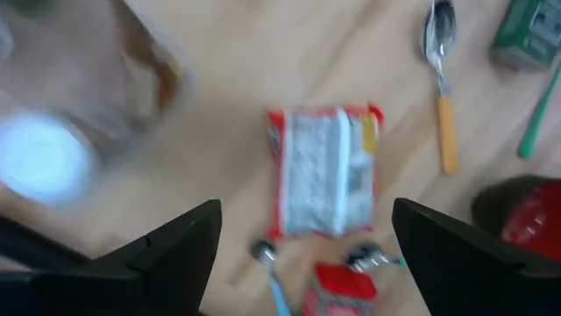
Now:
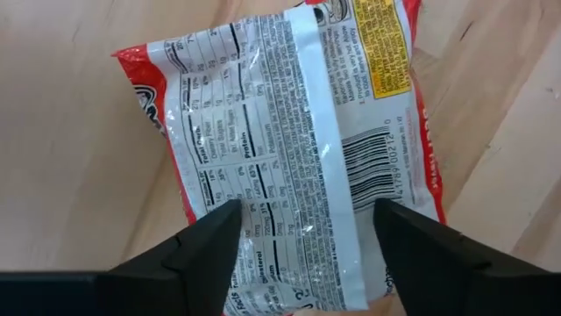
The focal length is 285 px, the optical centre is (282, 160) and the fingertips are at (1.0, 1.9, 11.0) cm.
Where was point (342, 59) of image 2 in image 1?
[355, 137]
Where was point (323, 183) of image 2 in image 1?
[338, 180]
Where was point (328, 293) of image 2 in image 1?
[329, 221]
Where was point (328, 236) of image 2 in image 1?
[335, 198]
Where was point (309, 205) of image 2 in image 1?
[331, 185]
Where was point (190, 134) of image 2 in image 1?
[293, 152]
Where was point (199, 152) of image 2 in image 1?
[294, 160]
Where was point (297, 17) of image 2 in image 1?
[343, 119]
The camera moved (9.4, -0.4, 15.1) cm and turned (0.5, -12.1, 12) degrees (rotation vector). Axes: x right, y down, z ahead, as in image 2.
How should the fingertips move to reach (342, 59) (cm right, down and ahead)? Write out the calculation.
Same point in image 1: (355, 137)
Lens distortion: small
With the camera's turn undone = (355, 137) rotated by (-0.5, 12.1, -12) degrees = (416, 115)
Disparity in x = 416 - 342 = 74 px
Pixels from centre = 416 - 282 = 134 px
Depth = (focal length * move right - pixels from centre * move ahead) / disparity = (285 * 9.4 - 134 * 15.1) / 74 = (2679 - 2023.4) / 74 = 655.6 / 74 = 8.9 cm
Right of the camera = (x - centre x) * depth / focal length = (342 - 282) * 8.9 / 285 = 1.9 cm
Down from the camera = (y - centre y) * depth / focal length = (59 - 160) * 8.9 / 285 = -3.2 cm
From the fingertips = (right, down, depth) - fingertips = (1.9, -3.2, 8.9) - (1.0, 1.9, 11.0) = (0.9, -5.1, -2.1) cm
Is that point where the fingertips would close? no
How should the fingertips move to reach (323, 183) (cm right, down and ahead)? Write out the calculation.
Same point in image 1: (338, 180)
Lens distortion: small
With the camera's turn undone = (338, 180) rotated by (-0.5, 12.1, -12) degrees = (407, 164)
Disparity in x = 407 - 323 = 84 px
Pixels from centre = 407 - 282 = 125 px
Depth = (focal length * move right - pixels from centre * move ahead) / disparity = (285 * 9.4 - 125 * 15.1) / 84 = (2679 - 1887.5) / 84 = 791.5 / 84 = 9.4 cm
Right of the camera = (x - centre x) * depth / focal length = (323 - 282) * 9.4 / 285 = 1.4 cm
Down from the camera = (y - centre y) * depth / focal length = (183 - 160) * 9.4 / 285 = 0.8 cm
From the fingertips = (right, down, depth) - fingertips = (1.4, 0.8, 9.4) - (1.0, 1.9, 11.0) = (0.4, -1.1, -1.6) cm
Is that point where the fingertips would close? maybe
